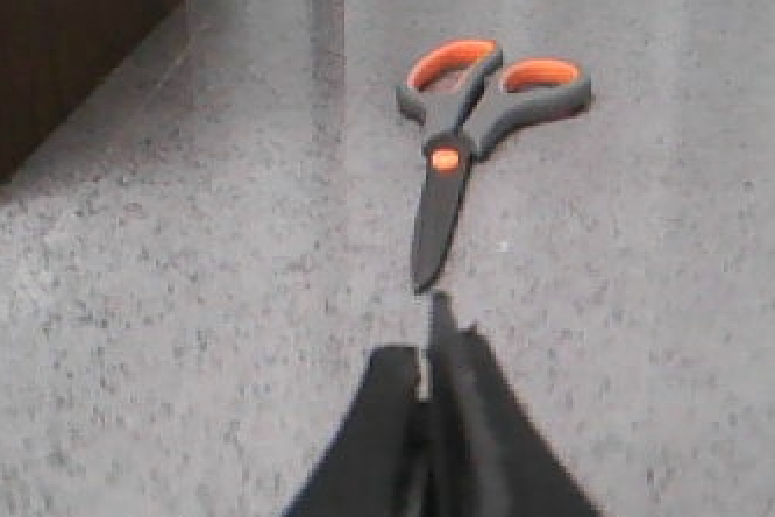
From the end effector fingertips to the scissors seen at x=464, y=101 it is 34 cm.
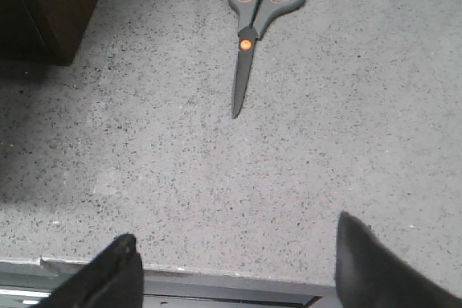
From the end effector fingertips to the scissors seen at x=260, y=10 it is 32 cm.
